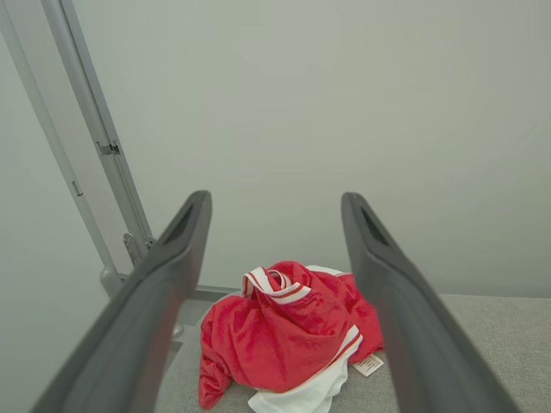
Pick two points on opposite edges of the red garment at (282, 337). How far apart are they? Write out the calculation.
Actual size ≈ 12.1 cm
Opposite edges: (266, 270), (294, 387)
Size in the image = √((294 − 266)² + (387 − 270)²) = 120 px
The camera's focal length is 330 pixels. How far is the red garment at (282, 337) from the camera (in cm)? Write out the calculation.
Depth = focal length × actual size / size in the image = 330 × 12.1 / 120 = 33.3 cm
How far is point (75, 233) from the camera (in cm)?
67.6
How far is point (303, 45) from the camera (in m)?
0.557
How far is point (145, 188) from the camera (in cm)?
79.7
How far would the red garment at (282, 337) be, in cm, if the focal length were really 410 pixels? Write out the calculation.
Depth = focal length × actual size / size in the image = 410 × 12.1 / 120 = 41.3 cm
